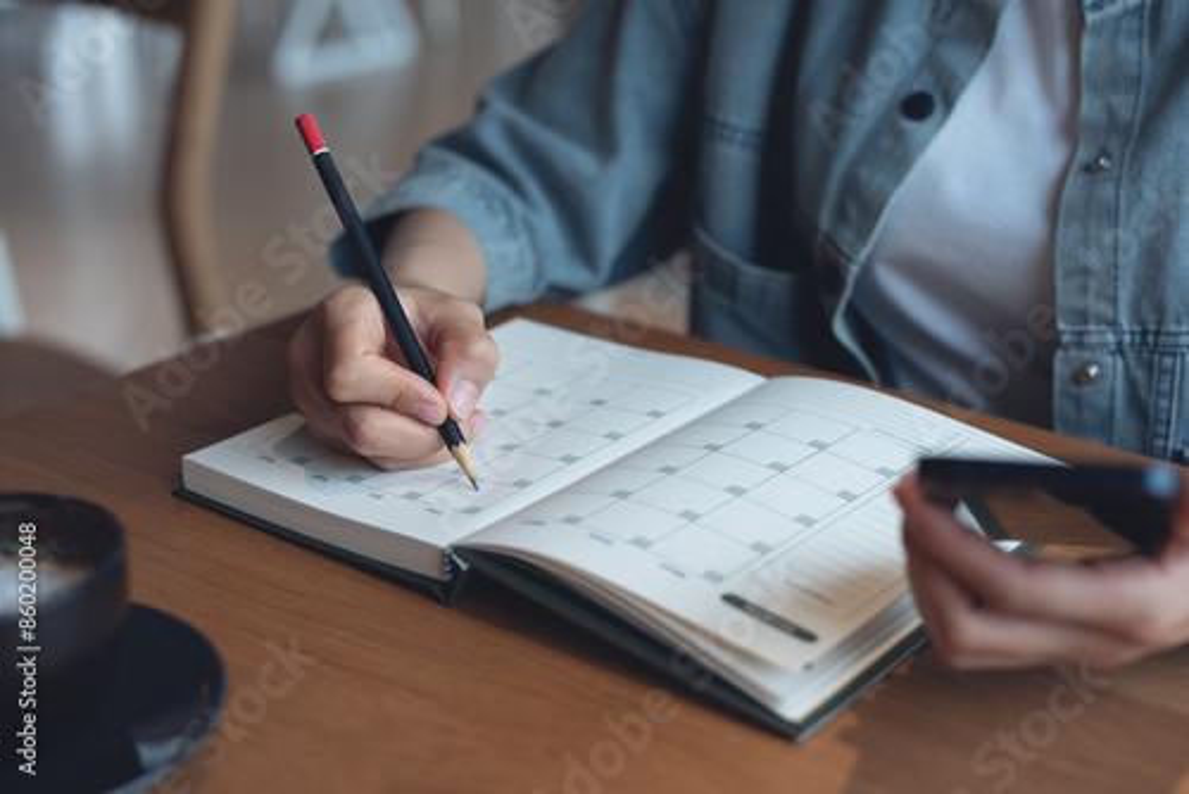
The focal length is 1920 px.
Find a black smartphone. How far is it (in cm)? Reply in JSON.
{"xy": [1071, 486], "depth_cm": 56.2}
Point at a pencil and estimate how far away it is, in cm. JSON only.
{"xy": [379, 281], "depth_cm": 73.3}
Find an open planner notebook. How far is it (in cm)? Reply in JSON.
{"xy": [645, 514], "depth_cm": 66.7}
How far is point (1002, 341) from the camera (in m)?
0.905
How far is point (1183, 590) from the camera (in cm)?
58.5
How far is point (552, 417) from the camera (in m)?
0.765
